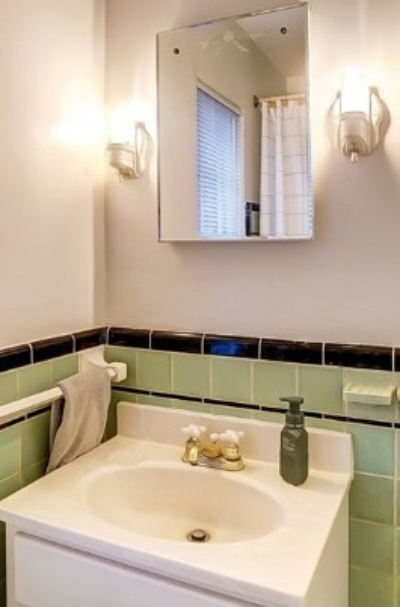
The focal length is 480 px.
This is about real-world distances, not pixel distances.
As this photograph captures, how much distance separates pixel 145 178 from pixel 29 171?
371 millimetres

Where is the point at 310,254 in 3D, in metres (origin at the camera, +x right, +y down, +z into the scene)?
(0.30, -0.14, 1.33)

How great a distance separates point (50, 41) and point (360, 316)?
3.78ft

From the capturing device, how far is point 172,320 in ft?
4.95

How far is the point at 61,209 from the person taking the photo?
1392 mm

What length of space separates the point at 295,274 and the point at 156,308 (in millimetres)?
452

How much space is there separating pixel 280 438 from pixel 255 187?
694 millimetres

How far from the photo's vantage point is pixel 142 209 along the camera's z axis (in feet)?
4.96

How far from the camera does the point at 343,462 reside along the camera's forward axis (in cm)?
132

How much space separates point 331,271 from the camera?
1.31 m

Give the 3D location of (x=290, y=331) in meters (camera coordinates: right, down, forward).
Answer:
(0.25, 0.07, 1.37)

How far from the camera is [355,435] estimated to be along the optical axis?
4.32 ft

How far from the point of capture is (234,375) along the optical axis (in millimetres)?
1432

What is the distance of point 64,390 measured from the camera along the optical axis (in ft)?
4.41

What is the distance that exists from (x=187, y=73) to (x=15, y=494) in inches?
48.6

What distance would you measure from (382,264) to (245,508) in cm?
71

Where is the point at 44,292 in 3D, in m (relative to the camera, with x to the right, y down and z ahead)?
(-0.44, -0.04, 1.36)

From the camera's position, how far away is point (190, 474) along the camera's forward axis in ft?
4.50

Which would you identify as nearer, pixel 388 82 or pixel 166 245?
pixel 388 82

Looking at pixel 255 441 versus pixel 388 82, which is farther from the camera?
pixel 255 441
